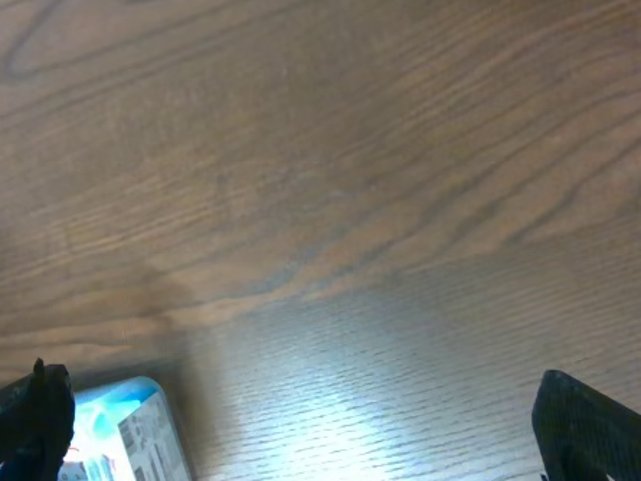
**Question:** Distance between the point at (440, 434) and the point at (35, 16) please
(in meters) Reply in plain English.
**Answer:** The distance from the point at (440, 434) to the point at (35, 16) is 0.439 m.

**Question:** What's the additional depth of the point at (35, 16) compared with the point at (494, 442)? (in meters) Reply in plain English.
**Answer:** The point at (35, 16) is more remote from the camera than the point at (494, 442) by 0.049 m.

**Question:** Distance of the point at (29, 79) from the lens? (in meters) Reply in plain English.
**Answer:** In this image, the depth of the point at (29, 79) is roughly 0.365 m.

